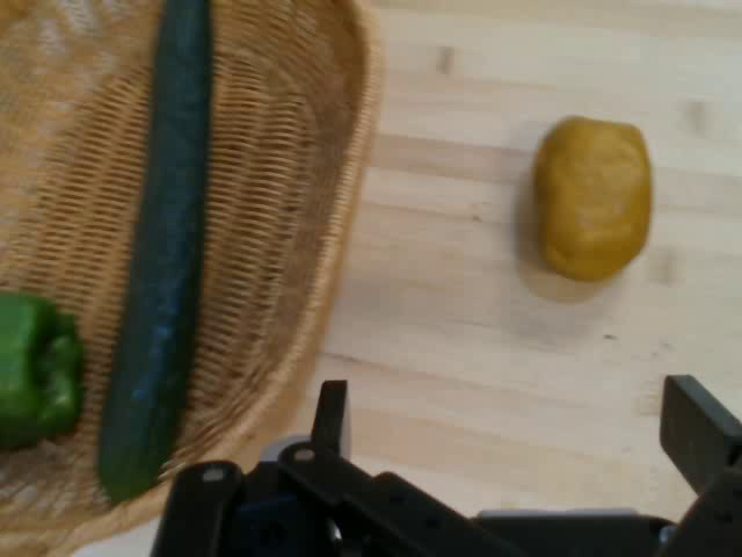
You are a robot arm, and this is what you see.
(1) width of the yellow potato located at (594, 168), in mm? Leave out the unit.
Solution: 54
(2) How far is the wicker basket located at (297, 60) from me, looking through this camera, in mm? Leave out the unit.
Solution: 448
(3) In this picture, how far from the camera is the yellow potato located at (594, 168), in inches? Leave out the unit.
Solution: 13.6
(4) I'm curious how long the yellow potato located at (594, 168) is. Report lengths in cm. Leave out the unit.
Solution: 8.1
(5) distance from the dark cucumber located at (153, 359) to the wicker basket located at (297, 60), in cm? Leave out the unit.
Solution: 21.5
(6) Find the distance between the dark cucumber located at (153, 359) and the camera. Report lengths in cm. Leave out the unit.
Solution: 34.3
